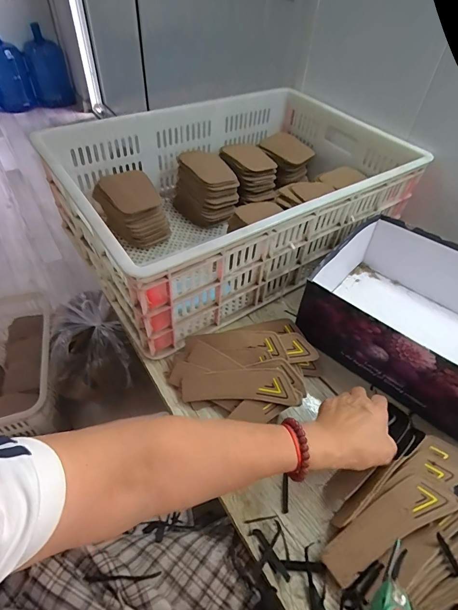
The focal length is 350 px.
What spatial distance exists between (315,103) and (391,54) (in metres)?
0.343

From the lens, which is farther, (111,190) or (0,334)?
(0,334)

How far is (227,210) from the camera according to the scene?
29.78 inches

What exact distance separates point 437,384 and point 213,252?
1.075 feet

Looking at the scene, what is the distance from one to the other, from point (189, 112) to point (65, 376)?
27.97 inches

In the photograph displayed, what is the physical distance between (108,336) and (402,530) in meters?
0.771

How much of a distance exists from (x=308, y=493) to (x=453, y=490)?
0.158 metres

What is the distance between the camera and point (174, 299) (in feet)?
1.516

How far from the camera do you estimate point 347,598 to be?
13.52 inches

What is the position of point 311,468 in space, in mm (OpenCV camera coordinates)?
(82, 162, 344)

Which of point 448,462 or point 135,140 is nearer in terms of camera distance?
point 448,462

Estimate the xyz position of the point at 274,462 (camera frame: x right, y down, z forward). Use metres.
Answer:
(0.043, 0.149, 0.326)

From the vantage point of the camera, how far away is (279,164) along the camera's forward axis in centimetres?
82.5

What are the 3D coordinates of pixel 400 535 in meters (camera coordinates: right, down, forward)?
(0.181, 0.243, 0.365)

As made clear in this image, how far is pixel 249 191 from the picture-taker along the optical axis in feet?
2.589

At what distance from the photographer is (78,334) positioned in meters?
0.925

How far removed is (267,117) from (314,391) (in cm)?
71.3

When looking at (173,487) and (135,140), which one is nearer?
(173,487)

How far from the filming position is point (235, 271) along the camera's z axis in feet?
1.670

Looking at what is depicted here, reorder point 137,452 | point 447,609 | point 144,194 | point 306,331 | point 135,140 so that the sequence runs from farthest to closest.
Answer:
1. point 135,140
2. point 144,194
3. point 306,331
4. point 447,609
5. point 137,452

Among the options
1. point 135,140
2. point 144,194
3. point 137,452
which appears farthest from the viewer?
point 135,140

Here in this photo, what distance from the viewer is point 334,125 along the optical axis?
2.609 ft

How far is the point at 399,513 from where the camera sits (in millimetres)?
374
